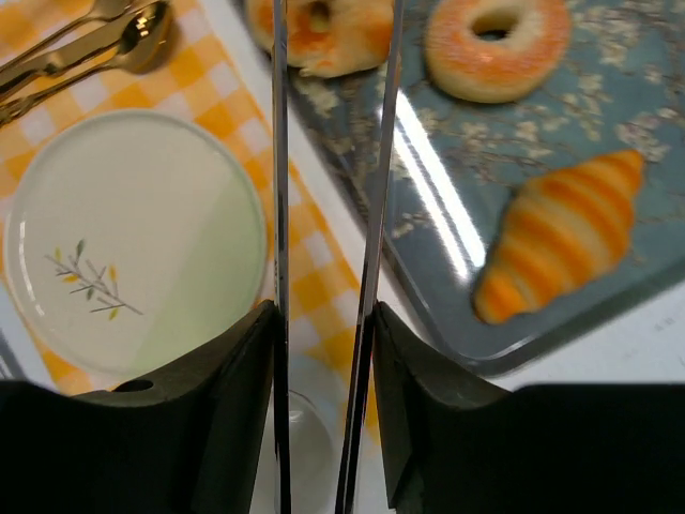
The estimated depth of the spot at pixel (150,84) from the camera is 33.0 centimetres.
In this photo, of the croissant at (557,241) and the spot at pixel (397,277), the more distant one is the spot at pixel (397,277).
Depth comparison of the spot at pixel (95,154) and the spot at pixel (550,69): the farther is the spot at pixel (95,154).
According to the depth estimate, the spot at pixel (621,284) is 31.2 centimetres from the camera.
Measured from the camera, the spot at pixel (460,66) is 28.4 centimetres away.
